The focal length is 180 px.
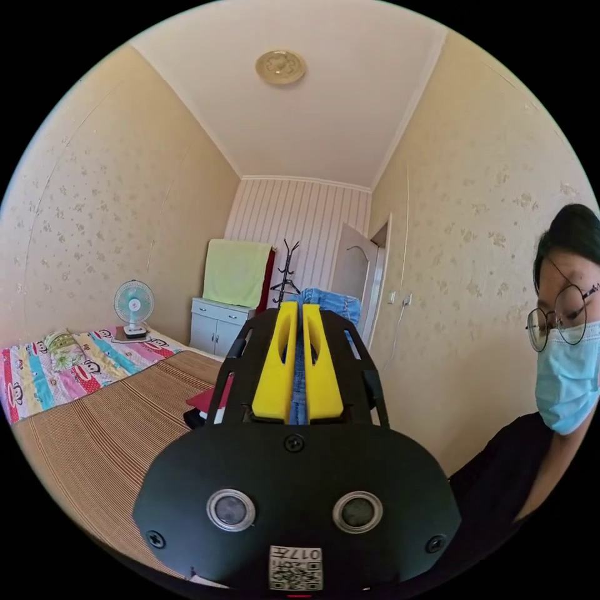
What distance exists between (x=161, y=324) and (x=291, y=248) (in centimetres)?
243.5

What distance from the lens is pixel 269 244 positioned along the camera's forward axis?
2772 millimetres

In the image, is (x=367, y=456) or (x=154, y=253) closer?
(x=367, y=456)

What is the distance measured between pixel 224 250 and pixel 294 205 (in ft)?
4.961

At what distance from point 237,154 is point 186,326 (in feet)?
10.258

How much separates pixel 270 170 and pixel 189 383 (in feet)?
11.918

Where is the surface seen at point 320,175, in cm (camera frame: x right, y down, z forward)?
(34.8, -248.9, 283.8)

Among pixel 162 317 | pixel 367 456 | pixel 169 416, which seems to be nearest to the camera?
pixel 367 456

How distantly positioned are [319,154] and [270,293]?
2.508 meters

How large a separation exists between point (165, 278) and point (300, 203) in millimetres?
2595

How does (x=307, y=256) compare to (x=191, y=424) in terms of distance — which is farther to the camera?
(x=307, y=256)

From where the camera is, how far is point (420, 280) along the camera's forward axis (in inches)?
46.35

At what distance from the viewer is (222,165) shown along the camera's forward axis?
235.6 centimetres

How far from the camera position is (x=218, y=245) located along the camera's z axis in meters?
2.760

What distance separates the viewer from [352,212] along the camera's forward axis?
9.664 feet

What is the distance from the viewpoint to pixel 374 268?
300.3cm

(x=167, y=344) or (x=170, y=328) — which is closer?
(x=167, y=344)

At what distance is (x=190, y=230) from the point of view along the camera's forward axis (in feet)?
7.410

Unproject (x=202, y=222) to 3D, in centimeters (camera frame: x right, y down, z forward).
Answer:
(-165.4, -138.1, 246.9)

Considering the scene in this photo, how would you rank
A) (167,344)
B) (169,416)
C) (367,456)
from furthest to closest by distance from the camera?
(167,344) > (169,416) > (367,456)

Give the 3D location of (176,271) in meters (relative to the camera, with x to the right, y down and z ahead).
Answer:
(-1.878, -0.517, 2.216)

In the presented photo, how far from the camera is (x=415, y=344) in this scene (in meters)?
1.100

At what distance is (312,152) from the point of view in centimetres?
219.0
